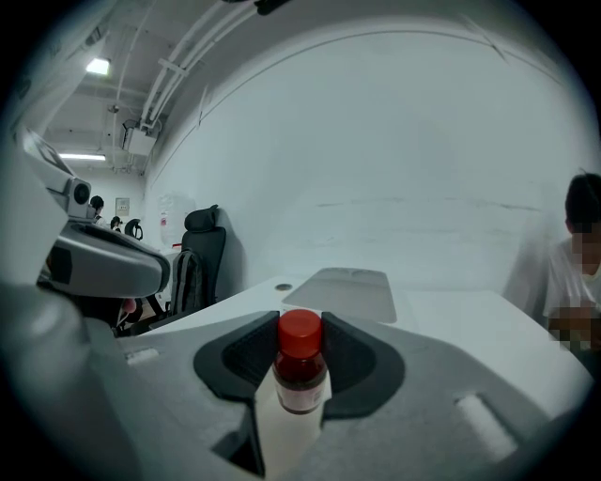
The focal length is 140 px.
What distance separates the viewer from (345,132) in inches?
19.07

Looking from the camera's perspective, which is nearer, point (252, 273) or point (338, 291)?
point (338, 291)

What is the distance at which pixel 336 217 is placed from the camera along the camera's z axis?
0.532m

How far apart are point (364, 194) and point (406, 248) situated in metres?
0.240

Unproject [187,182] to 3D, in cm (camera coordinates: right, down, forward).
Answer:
(-113.2, -55.8, 112.0)

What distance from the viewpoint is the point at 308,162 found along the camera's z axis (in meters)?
0.564

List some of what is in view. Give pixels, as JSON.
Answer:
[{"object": "bottle", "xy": [301, 366]}]

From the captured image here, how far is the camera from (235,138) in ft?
2.521

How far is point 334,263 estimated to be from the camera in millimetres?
548

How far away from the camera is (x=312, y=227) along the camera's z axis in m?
0.580

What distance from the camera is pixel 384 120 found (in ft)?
1.344

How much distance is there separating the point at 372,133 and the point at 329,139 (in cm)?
17.5

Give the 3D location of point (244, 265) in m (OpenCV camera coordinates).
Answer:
(-0.334, 0.152, 0.783)

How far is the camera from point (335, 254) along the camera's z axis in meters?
0.544

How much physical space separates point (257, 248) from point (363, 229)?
52.0cm

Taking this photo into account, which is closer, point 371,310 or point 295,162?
point 371,310

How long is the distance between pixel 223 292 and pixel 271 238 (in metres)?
0.636
